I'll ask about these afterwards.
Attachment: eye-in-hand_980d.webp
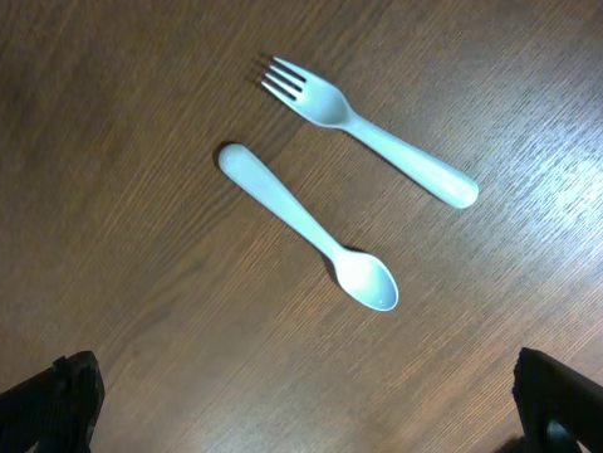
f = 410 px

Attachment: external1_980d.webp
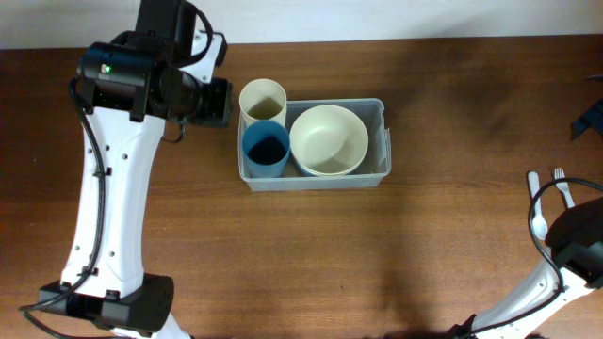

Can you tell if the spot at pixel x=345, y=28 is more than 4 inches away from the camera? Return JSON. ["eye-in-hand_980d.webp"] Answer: {"result": true}
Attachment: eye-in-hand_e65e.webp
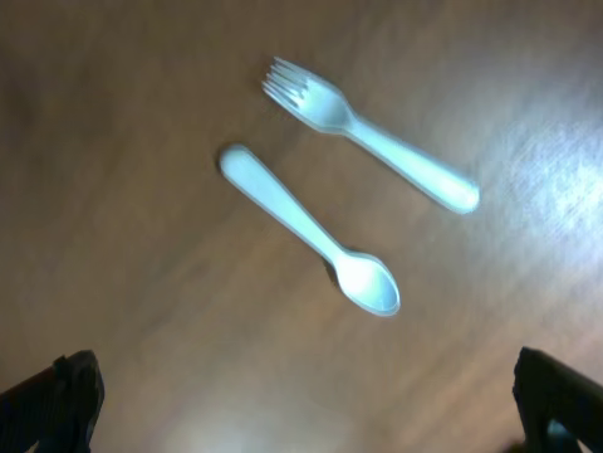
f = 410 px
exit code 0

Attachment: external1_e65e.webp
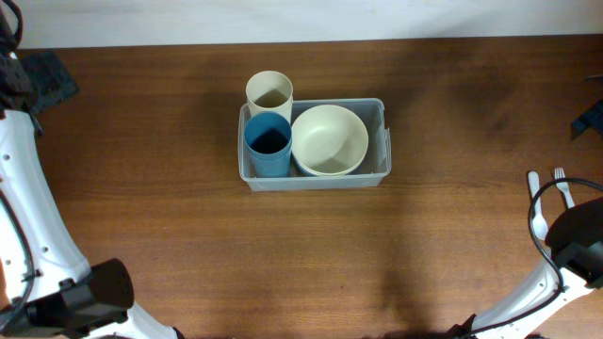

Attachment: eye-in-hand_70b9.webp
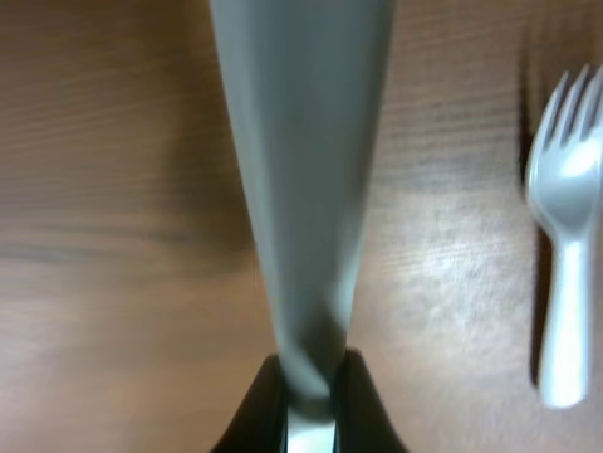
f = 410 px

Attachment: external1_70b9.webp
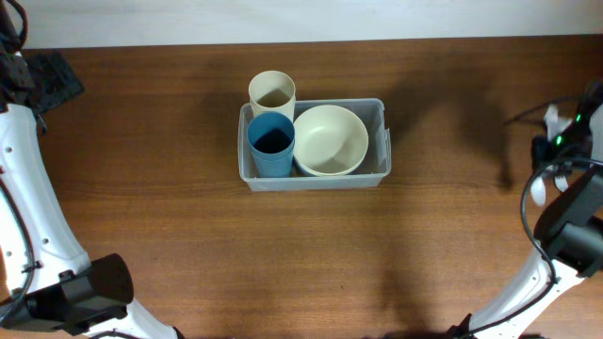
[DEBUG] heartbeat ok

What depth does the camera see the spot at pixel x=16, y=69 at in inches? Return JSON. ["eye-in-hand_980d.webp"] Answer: {"result_in": 9.7}
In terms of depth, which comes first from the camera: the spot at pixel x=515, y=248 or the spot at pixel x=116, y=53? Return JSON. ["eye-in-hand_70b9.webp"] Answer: {"result": "spot at pixel x=116, y=53"}
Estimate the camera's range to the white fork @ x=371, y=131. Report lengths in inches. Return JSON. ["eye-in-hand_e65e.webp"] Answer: {"result_in": 10.1}
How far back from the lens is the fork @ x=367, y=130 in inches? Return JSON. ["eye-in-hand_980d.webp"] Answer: {"result_in": 10.1}
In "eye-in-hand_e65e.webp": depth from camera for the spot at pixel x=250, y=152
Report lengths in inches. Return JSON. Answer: {"result_in": 10.5}
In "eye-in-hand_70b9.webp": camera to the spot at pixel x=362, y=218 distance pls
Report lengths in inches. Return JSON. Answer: {"result_in": 6.0}
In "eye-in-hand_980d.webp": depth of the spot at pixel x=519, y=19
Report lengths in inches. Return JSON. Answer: {"result_in": 9.6}
